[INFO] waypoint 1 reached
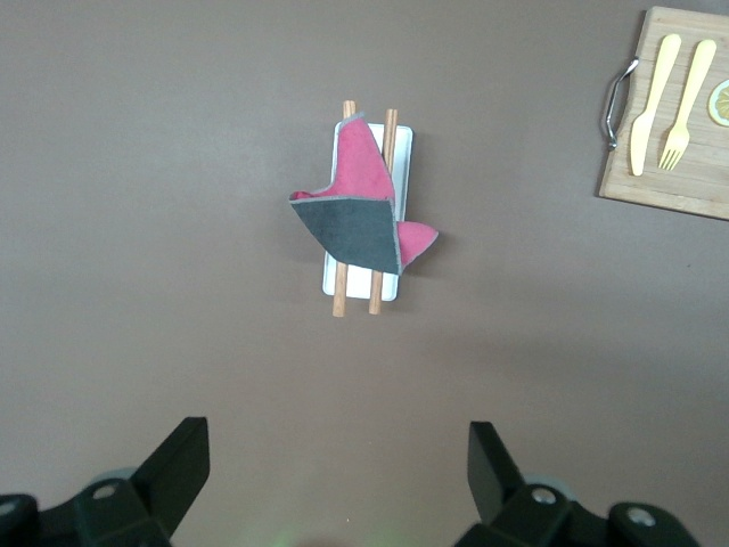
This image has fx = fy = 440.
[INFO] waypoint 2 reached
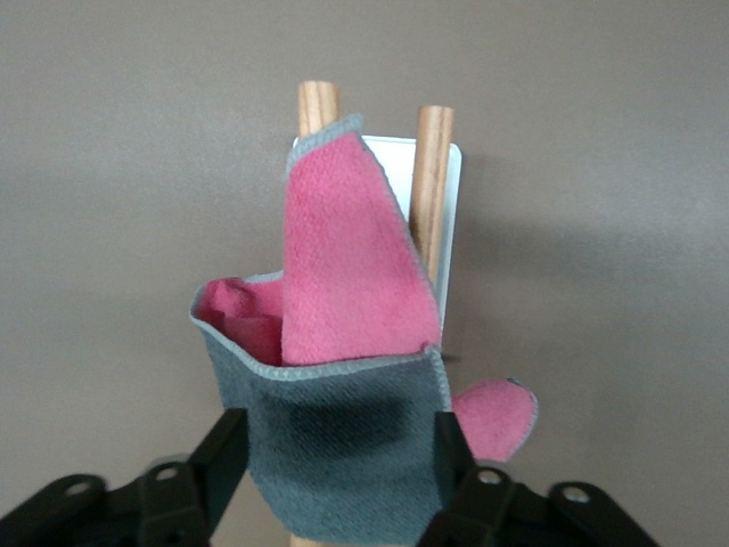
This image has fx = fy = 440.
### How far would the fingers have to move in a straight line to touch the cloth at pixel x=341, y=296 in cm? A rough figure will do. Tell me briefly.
Something like 6 centimeters.

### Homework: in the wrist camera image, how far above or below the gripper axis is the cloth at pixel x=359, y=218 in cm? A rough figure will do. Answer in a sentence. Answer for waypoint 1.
Offset is 10 centimeters up.

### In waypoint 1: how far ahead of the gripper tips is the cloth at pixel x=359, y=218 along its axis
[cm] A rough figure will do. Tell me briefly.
Approximately 34 centimeters.

